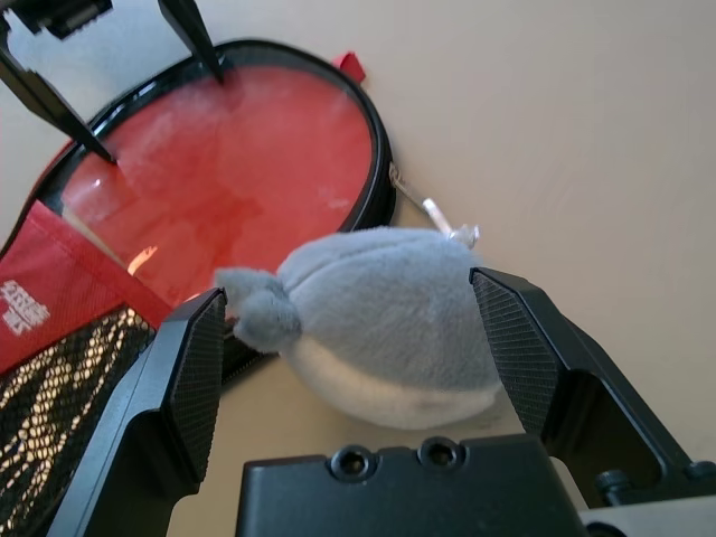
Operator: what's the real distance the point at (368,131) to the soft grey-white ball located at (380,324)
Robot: 12.1cm.
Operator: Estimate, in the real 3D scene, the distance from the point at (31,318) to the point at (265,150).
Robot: 14.2cm.
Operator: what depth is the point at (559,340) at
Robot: 8.9cm.
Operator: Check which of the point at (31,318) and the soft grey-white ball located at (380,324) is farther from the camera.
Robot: The point at (31,318).
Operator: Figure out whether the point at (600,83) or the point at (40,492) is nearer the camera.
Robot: The point at (40,492).
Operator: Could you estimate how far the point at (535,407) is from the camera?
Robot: 9.4cm.
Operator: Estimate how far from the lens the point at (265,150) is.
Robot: 24.3cm.
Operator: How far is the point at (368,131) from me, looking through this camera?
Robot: 23.4cm.
